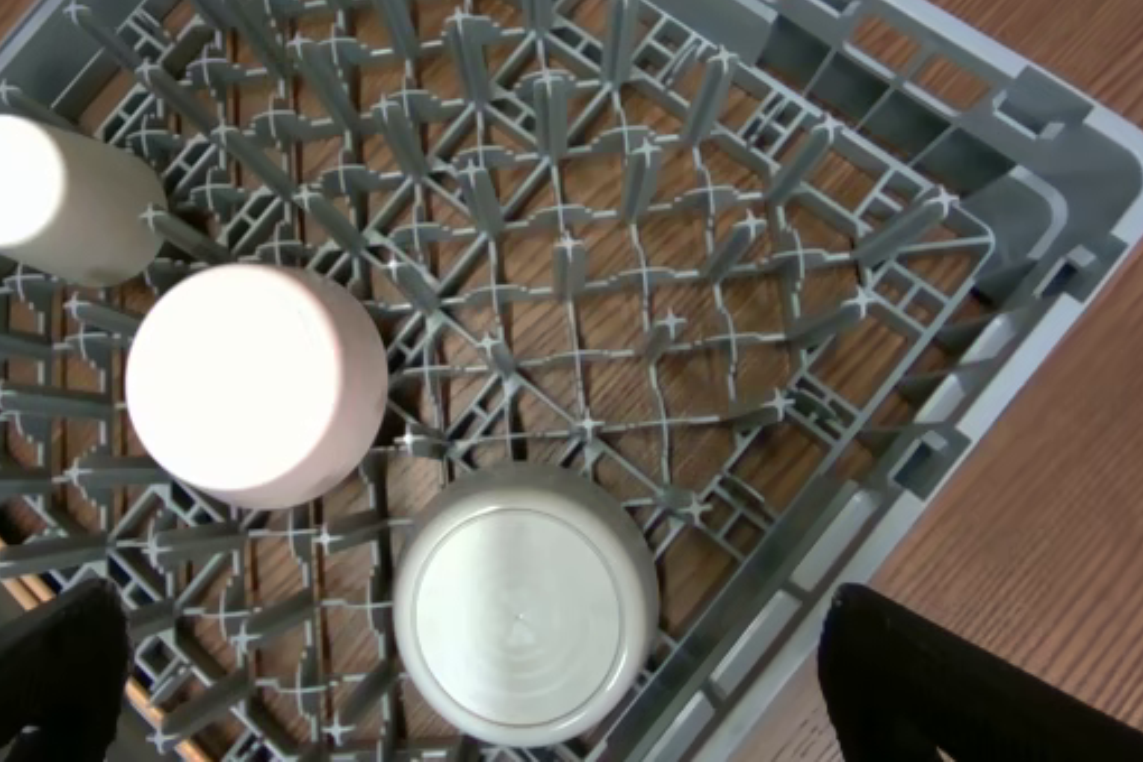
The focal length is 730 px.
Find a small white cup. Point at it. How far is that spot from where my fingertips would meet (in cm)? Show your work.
Where the fingertips would meet: pixel (469, 622), depth ≈ 9.5 cm
Small white cup: pixel (45, 193), depth ≈ 30.6 cm
Ahead = object depth − fingertip depth = 30.6 − 9.5 = 21.1 cm
Right of the fingertips ≈ -18.0 cm
Down from the fingertips ≈ -10.3 cm
Straight-line distance = √(ahead² + right² + down²) = √(21.1² + (-18.0)² + (-10.3)²) = 29.6 cm
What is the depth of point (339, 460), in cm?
32.3
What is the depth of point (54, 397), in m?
0.362
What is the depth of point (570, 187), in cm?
39.3
